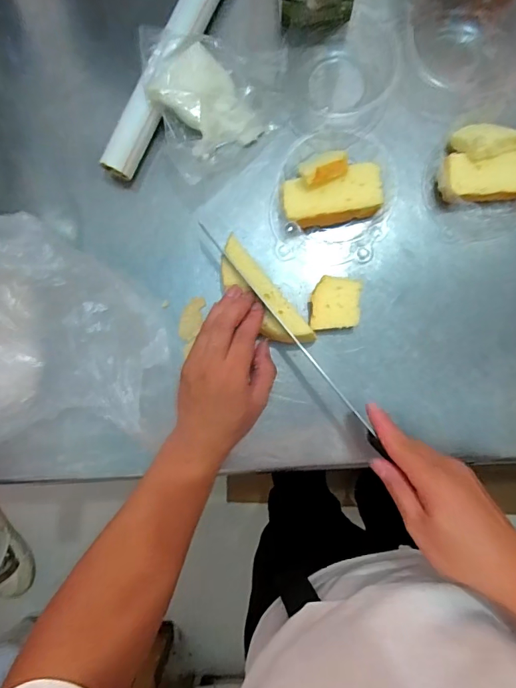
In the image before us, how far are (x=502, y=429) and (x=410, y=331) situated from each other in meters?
0.131

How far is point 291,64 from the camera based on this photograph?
41.4 cm

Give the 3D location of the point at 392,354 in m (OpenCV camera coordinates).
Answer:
(0.133, 0.010, 0.425)

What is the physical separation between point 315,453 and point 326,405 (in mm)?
50

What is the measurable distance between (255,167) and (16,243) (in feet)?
0.762

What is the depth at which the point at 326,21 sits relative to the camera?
0.410 m

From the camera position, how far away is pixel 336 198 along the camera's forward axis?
0.397 metres

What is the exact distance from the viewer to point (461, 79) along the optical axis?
0.422m

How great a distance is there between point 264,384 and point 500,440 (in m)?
0.241

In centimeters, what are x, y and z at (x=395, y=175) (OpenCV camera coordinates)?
(13.6, -16.7, 42.6)

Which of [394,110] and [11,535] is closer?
[394,110]

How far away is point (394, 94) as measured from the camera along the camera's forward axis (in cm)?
42.7

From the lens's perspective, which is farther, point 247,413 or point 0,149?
point 0,149

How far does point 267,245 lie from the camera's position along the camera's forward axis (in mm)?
432

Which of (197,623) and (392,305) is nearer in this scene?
(392,305)

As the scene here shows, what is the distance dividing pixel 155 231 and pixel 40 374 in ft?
0.590

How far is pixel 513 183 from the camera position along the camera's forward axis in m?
0.389

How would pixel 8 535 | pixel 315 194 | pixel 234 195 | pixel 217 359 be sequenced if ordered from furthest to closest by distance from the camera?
pixel 8 535 → pixel 234 195 → pixel 315 194 → pixel 217 359

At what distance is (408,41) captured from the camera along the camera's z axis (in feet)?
1.358

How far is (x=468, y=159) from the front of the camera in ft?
1.306

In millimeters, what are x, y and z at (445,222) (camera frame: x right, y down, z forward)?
(187, -121, 428)

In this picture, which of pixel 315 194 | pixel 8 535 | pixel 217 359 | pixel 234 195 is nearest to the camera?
pixel 217 359

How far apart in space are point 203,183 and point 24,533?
1.213 meters
